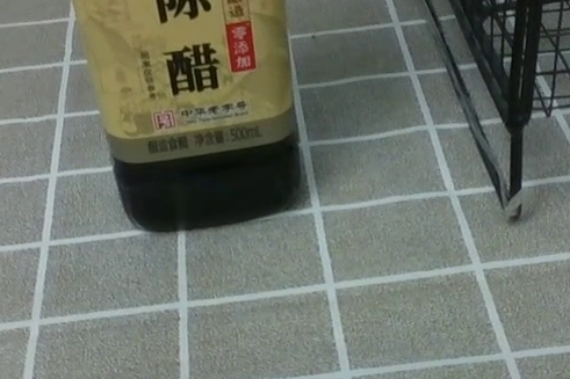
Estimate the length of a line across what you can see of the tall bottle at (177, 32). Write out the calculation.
Real size ≈ 6.3 cm
Endpoints: (84, 42), (286, 22)
Size in the image = √((286 − 84)² + (42 − 22)²) = 203 px
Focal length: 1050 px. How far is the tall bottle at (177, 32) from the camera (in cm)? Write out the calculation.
Distance = focal length × real size / size in the image = 1050 × 6.3 / 203 = 32.6 cm
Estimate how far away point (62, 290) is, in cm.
34.8
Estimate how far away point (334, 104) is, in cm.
41.6
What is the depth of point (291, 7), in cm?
47.5
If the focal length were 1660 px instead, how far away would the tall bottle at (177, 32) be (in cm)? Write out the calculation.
Distance = focal length × real size / size in the image = 1660 × 6.3 / 203 = 51.5 cm
